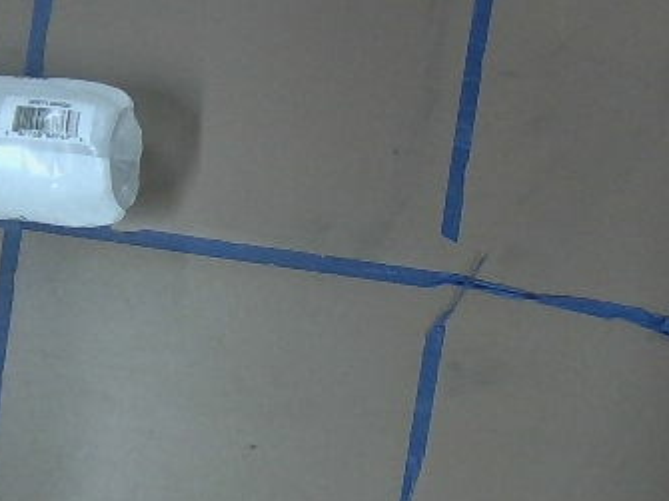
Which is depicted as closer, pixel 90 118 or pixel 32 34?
pixel 90 118

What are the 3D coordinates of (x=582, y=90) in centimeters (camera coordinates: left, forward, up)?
(-13.7, 51.3, 8.9)

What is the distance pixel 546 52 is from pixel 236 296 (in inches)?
8.62

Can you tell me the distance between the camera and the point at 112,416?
1.724 ft

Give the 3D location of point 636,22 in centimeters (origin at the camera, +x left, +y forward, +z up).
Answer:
(-16.7, 51.3, 12.6)

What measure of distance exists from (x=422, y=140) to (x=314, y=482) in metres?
0.201

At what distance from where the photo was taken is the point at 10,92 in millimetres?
468

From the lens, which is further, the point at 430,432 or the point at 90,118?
the point at 430,432

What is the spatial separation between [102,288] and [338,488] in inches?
6.83

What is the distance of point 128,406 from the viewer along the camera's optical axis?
1.723 feet

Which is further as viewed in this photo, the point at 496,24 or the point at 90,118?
the point at 496,24

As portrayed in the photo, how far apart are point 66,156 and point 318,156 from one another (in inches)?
5.36

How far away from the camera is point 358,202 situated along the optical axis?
520mm

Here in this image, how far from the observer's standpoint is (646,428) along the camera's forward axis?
507 mm

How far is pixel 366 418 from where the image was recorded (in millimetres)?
517

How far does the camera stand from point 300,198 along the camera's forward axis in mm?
522

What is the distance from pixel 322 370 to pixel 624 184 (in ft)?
0.648

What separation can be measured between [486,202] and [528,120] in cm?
5.1

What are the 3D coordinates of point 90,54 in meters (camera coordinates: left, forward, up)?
(0.135, 0.532, 0.108)

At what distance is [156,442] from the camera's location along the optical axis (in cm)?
52.3

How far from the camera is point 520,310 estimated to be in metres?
0.513
